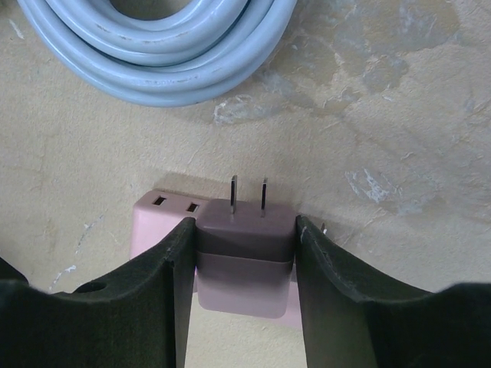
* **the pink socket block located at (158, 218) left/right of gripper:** left
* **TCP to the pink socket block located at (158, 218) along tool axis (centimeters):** 1
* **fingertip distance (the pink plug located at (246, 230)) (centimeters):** 2
